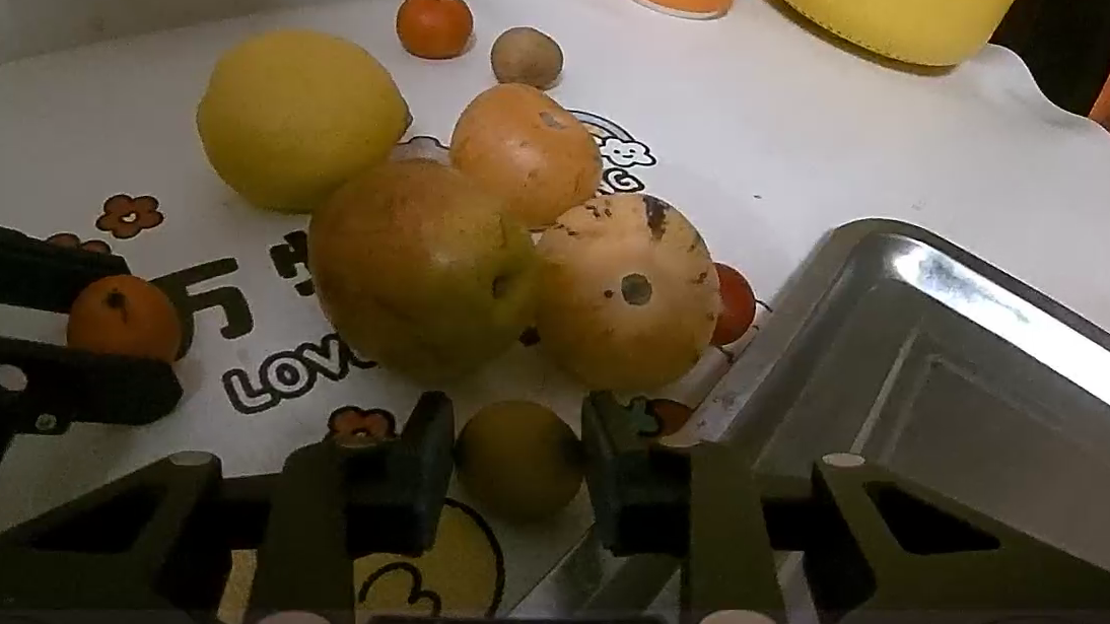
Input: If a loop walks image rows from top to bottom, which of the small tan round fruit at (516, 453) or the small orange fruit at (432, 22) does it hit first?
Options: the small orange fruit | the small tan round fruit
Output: the small orange fruit
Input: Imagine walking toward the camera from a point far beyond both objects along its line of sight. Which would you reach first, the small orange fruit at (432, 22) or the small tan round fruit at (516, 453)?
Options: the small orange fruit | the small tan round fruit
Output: the small orange fruit
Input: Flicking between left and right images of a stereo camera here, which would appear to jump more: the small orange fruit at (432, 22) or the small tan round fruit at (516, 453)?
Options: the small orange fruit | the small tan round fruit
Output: the small tan round fruit
